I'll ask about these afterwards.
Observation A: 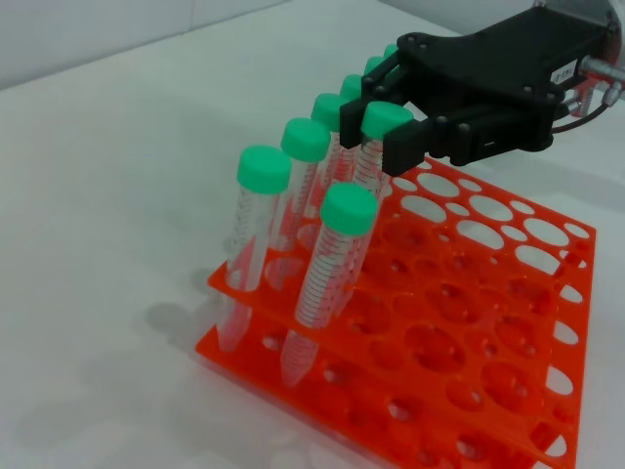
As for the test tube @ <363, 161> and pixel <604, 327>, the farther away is pixel <604, 327>.
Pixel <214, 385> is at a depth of 28.9 centimeters.
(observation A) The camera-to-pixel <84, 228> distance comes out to 35.5 centimeters.
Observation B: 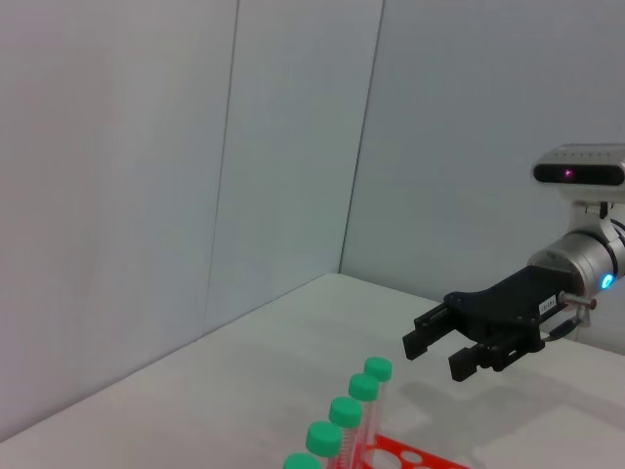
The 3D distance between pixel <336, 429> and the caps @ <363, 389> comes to 6.1 centimeters.
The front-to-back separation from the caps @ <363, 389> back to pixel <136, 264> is 16.6 centimeters.
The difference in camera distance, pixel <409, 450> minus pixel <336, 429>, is 9.6 centimeters.
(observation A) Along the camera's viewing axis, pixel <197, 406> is 27.8 centimeters out.
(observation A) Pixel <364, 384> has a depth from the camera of 30.0 centimeters.
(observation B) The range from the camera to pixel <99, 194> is 51.6 centimeters.
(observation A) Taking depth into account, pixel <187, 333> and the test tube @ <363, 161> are 12.7 centimeters apart.
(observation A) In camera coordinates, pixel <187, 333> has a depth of 31.0 centimeters.
